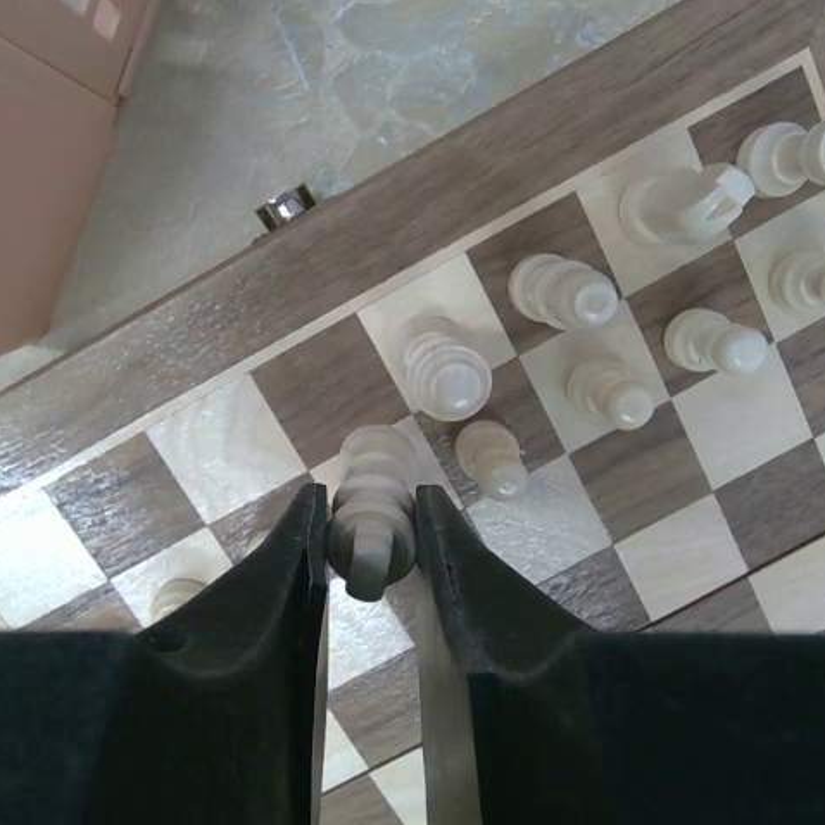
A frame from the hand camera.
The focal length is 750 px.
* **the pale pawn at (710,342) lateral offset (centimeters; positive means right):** 7.7
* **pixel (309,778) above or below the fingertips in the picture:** below
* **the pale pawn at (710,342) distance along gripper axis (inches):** 1.6
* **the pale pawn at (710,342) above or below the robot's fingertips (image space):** above
